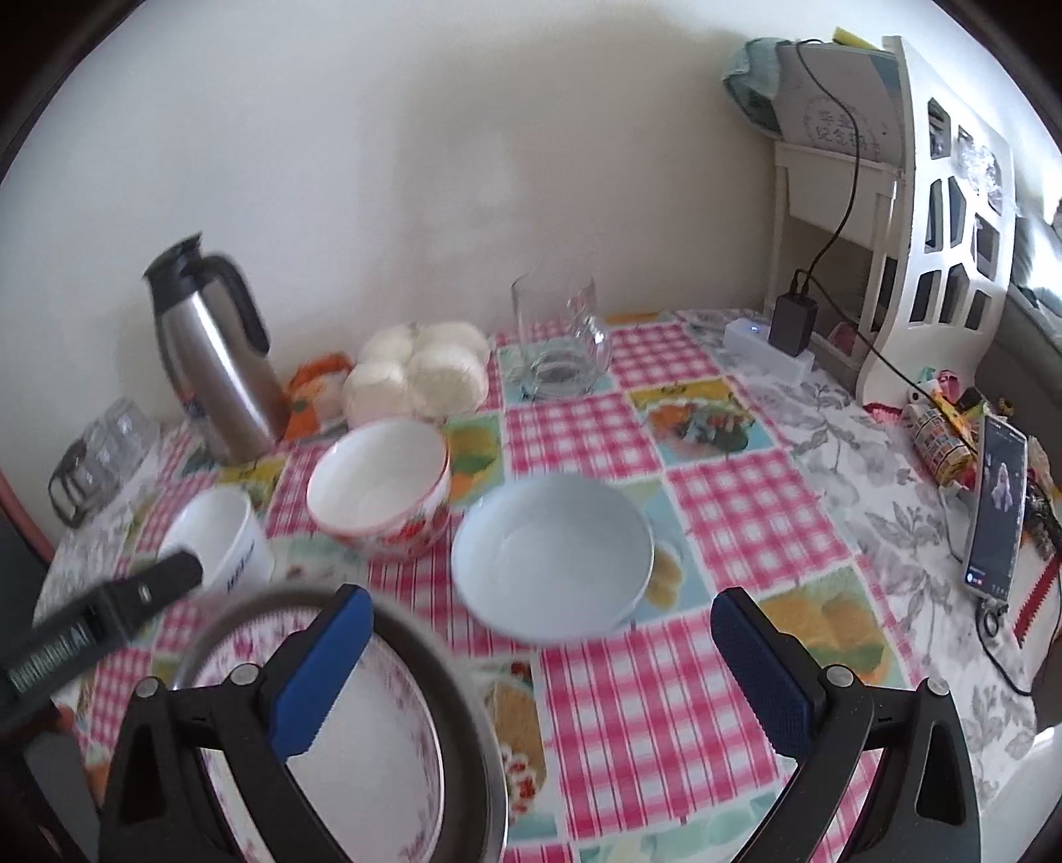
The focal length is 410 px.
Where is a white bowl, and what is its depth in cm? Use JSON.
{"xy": [551, 558], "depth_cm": 24.9}
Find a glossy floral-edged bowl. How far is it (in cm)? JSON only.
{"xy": [378, 492], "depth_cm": 32.4}
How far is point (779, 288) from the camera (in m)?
0.529
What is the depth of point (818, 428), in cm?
34.3
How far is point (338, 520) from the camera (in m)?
0.280
